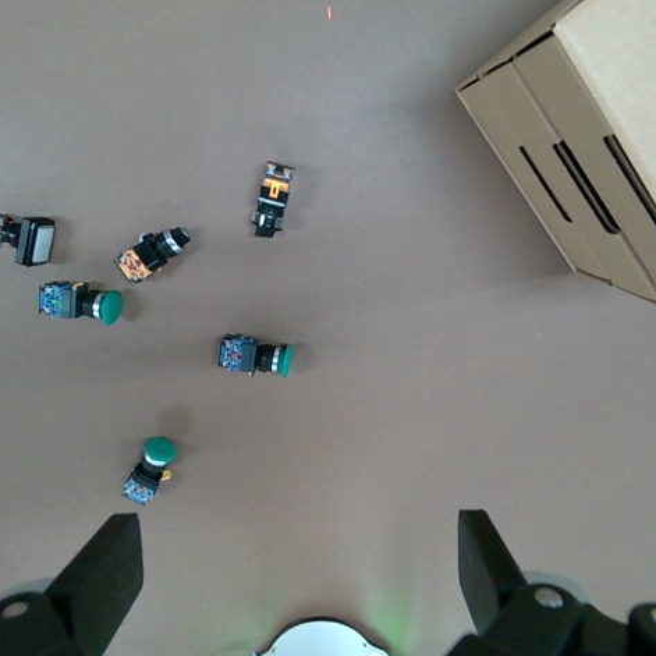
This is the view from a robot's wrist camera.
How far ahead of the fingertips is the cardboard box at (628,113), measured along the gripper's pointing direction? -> Approx. 18.1 centimeters
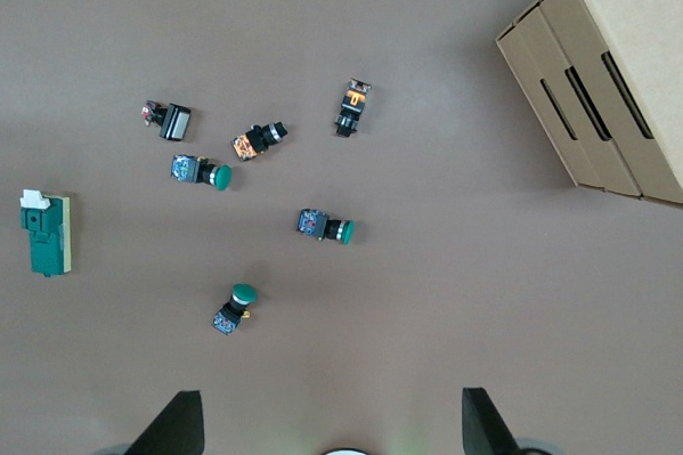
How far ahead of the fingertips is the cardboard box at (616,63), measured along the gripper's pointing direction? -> Approx. 23.5 centimeters
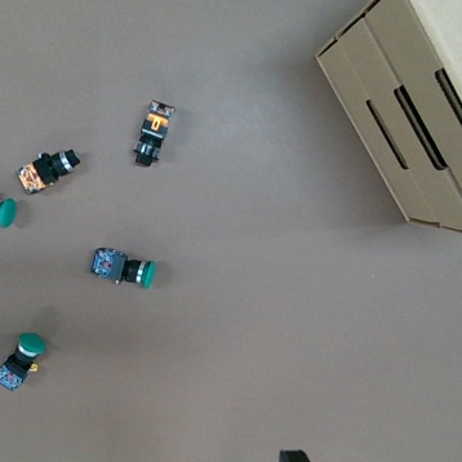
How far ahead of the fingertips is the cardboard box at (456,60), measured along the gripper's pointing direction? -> Approx. 23.0 centimeters
